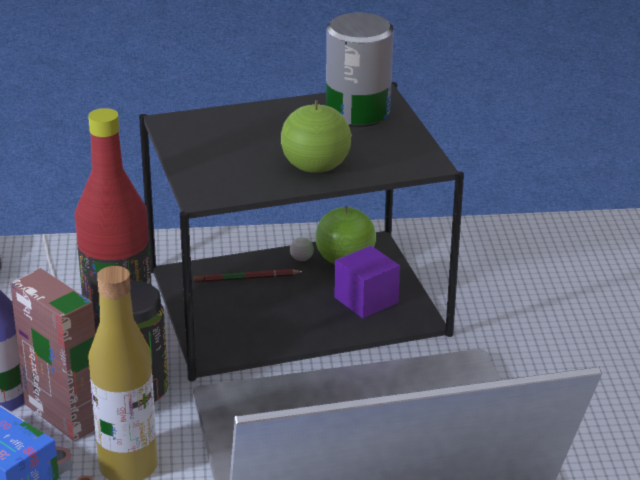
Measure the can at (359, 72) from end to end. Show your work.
True size ≈ 12.6 cm
Opposite edges: (359, 13), (359, 126)
Size in the image = 126 - 13 = 113 px
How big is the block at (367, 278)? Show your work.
True size ≈ 8.2 cm
Opposite edges: (367, 247), (367, 315)
Size in the image = 315 - 247 = 68 px
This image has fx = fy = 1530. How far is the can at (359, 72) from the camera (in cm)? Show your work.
Distance = focal length * true size / size in the image = 1530 * 12.6 / 113 = 170.6 cm
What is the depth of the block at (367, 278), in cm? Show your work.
Distance = focal length * true size / size in the image = 1530 * 8.2 / 68 = 184.5 cm
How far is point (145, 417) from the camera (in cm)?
150.6
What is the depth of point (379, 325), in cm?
175.5
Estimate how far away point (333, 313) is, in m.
1.775
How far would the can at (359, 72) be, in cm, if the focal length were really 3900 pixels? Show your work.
Distance = focal length * true size / size in the image = 3900 * 12.6 / 113 = 434.9 cm
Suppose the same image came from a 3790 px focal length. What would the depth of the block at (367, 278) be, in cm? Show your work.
Distance = focal length * true size / size in the image = 3790 * 8.2 / 68 = 457.0 cm
